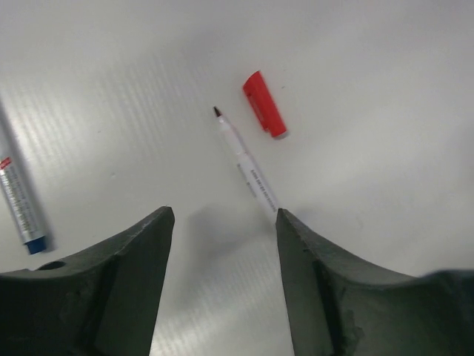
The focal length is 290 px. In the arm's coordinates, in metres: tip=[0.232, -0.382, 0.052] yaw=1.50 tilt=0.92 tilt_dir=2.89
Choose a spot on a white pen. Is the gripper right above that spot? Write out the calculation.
White pen: pixel (257, 183)
Where the gripper would land: (225, 210)
Gap right in the picture ≈ 0.021 m
Gap up in the picture ≈ 0.018 m
Picture right, in the arm's axes = (cos(yaw), sin(yaw)) = (cos(1.50), sin(1.50)) = (0.071, 0.997)
Picture up, in the arm's axes = (-sin(yaw), cos(yaw)) = (-0.997, 0.071)
Move = gap right · picture right + gap up · picture up = 0.021 · (0.071, 0.997) + 0.018 · (-0.997, 0.071) = (-0.016, 0.022) m
Target = tip + move = (0.232, -0.382) + (-0.016, 0.022) = (0.216, -0.360) m
Length of the move = √((-0.016)² + 0.022²) = 0.027 m
Lined up (within 0.02 m)? 0.027 ≥ 0.02, so no
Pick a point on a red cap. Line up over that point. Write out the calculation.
Red cap: pixel (255, 89)
Where the gripper would land: (225, 210)
Gap right in the picture ≈ 0.017 m
Gap up in the picture ≈ 0.075 m
Picture right, in the arm's axes = (cos(yaw), sin(yaw)) = (cos(1.50), sin(1.50)) = (0.071, 0.997)
Picture up, in the arm's axes = (-sin(yaw), cos(yaw)) = (-0.997, 0.071)
Move = gap right · picture right + gap up · picture up = 0.017 · (0.071, 0.997) + 0.075 · (-0.997, 0.071) = (-0.074, 0.022) m
Target = tip + move = (0.232, -0.382) + (-0.074, 0.022) = (0.158, -0.360) m
Length of the move = √((-0.074)² + 0.022²) = 0.077 m
Lined up before moving (within 0.02 m)? 0.077 ≥ 0.02, so no
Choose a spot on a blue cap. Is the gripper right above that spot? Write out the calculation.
Blue cap: pixel (35, 246)
Where the gripper would land: (225, 210)
Gap right in the picture ≈ -0.108 m
Gap up in the picture ≈ -0.019 m
Picture right, in the arm's axes = (cos(yaw), sin(yaw)) = (cos(1.50), sin(1.50)) = (0.071, 0.997)
Picture up, in the arm's axes = (-sin(yaw), cos(yaw)) = (-0.997, 0.071)
Move = gap right · picture right + gap up · picture up = -0.108 · (0.071, 0.997) + (-0.019) · (-0.997, 0.071) = (0.011, -0.109) m
Target = tip + move = (0.232, -0.382) + (0.011, -0.109) = (0.243, -0.491) m
Length of the move = √(0.011² + (-0.109)²) = 0.110 m
Lined up (within 0.02 m)? 0.110 ≥ 0.02, so no
